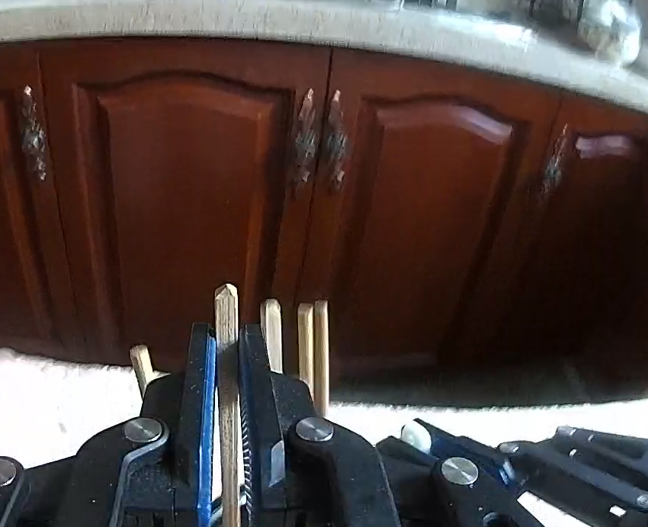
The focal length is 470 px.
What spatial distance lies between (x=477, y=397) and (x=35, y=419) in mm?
936

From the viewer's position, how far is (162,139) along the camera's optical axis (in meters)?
0.616

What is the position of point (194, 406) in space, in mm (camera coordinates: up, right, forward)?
(-29, -25, 88)

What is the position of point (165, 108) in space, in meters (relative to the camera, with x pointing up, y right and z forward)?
(0.211, -0.210, 0.588)

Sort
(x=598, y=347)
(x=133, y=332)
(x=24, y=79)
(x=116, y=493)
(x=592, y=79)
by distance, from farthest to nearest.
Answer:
(x=598, y=347)
(x=133, y=332)
(x=592, y=79)
(x=24, y=79)
(x=116, y=493)

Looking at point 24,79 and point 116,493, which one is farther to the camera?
point 24,79

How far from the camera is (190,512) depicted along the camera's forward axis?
0.067 meters

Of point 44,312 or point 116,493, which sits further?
point 44,312

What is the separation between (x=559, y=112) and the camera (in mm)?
691

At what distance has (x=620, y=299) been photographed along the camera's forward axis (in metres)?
0.991

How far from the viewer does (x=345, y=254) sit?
31.16 inches

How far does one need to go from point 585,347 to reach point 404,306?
0.609 metres

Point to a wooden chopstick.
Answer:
(229, 417)

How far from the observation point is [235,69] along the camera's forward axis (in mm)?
573

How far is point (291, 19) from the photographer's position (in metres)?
0.531

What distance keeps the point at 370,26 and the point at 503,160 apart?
0.325m

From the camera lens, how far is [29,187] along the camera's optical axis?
61.3cm

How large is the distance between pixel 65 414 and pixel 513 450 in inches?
11.58
